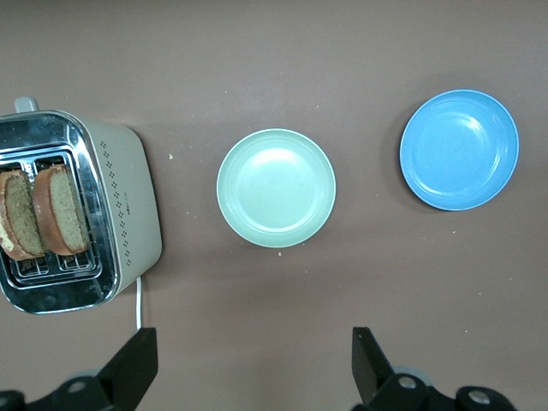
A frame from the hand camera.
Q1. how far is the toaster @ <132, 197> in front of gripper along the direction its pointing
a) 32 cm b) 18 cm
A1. a

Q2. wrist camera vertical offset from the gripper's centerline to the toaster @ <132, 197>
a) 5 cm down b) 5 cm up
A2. b

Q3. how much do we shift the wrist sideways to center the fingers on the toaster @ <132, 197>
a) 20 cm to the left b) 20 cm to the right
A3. a

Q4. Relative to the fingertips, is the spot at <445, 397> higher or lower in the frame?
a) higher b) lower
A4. b

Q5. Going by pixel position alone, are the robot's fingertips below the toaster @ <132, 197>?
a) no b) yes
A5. b

